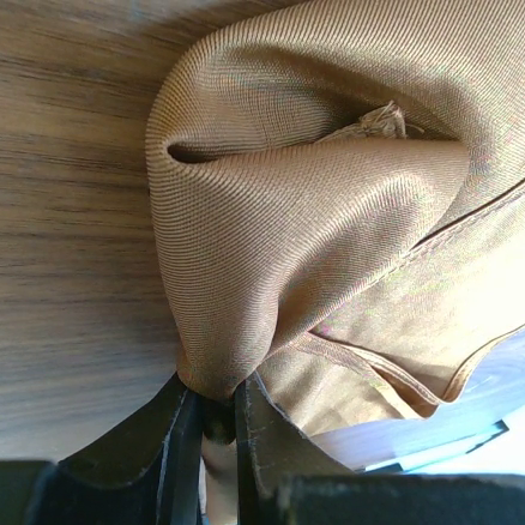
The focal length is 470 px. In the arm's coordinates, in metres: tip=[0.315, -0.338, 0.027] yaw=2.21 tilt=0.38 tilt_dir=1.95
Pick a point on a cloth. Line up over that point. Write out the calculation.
Cloth: pixel (350, 257)
Spot straight below the gripper: (206, 336)
Error right in the image: about 0.032 m
Error up in the image: about 0.050 m
Image right, in the arm's axes = (cos(yaw), sin(yaw)) = (cos(2.21), sin(2.21)) = (-0.597, 0.803)
Image up, in the arm's axes = (-sin(yaw), cos(yaw)) = (-0.803, -0.597)
Move = error right * image right + error up * image up = 0.032 * (-0.597, 0.803) + 0.050 * (-0.803, -0.597) = (-0.059, -0.004) m
Goal = tip + move = (0.315, -0.338) + (-0.059, -0.004) = (0.256, -0.342) m
Length of the move = sqrt((-0.059)^2 + (-0.004)^2) = 0.059 m
Already lined up (within 0.02 m)? 0.059 >= 0.02, so no
